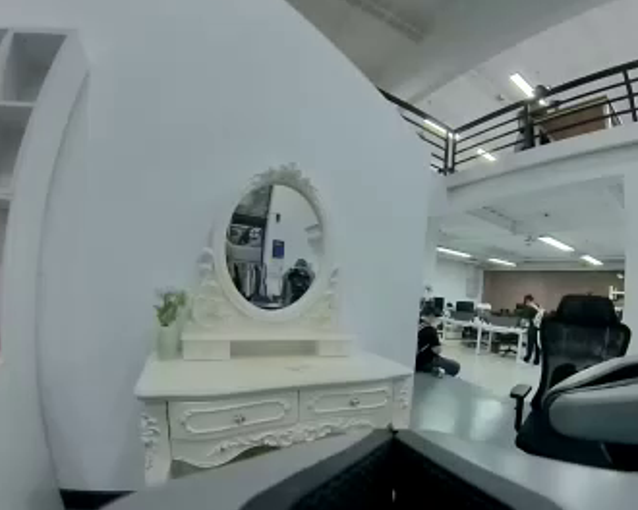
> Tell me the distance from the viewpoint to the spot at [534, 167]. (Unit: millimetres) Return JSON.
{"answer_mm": 2948}
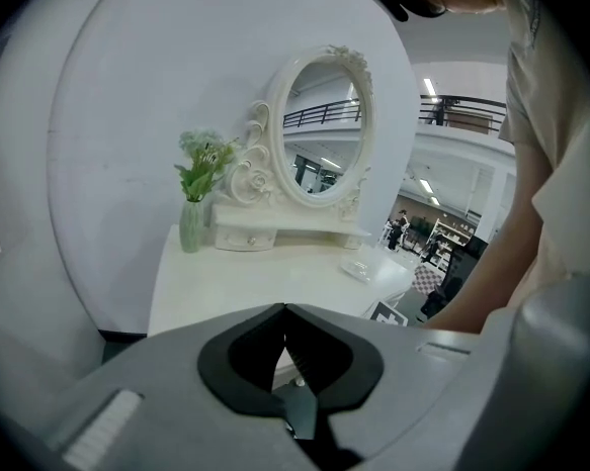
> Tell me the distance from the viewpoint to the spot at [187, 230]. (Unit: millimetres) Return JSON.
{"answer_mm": 302}
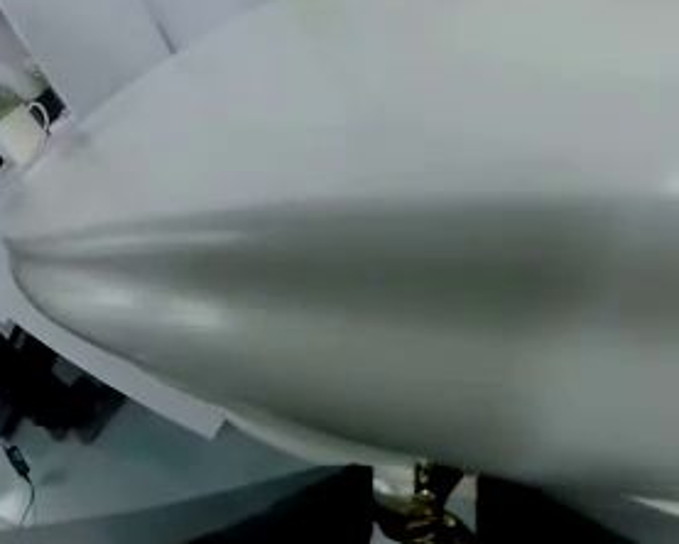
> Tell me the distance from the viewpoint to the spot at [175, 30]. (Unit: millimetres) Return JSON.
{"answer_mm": 715}
